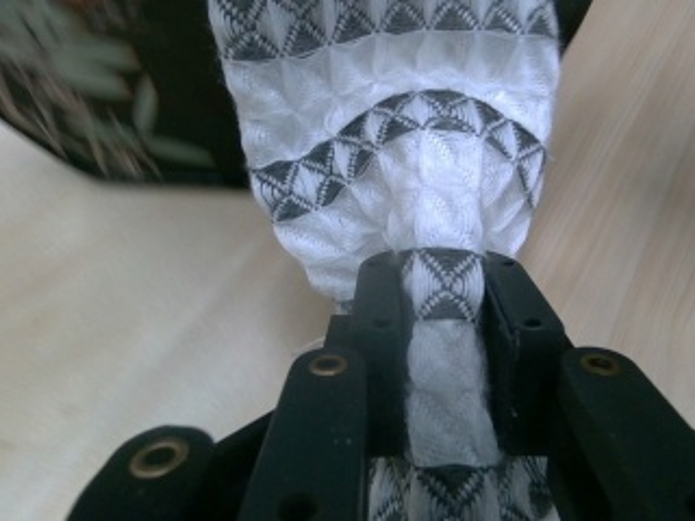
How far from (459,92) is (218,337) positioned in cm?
10.3

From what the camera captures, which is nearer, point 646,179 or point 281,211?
point 281,211

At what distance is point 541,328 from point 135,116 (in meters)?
0.131

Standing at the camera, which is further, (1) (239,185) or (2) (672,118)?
(2) (672,118)

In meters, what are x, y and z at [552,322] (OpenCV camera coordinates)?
(0.032, 0.010, 0.070)

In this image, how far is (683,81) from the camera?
237 millimetres

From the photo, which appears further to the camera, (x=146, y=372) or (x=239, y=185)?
(x=239, y=185)

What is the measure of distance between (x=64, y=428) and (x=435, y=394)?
0.365 feet

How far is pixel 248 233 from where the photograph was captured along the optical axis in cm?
16.7

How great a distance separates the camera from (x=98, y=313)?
149 mm

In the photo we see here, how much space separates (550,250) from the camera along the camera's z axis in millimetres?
178

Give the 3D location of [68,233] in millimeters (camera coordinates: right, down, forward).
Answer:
(-89, -9, 160)

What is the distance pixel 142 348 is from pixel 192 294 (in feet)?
0.070

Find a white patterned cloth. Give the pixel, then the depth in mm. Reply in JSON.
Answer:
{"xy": [409, 163], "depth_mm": 86}

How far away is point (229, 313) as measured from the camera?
0.505 ft

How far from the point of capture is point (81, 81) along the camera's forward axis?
13.6 cm

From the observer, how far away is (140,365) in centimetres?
14.4

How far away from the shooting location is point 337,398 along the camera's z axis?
0.203ft
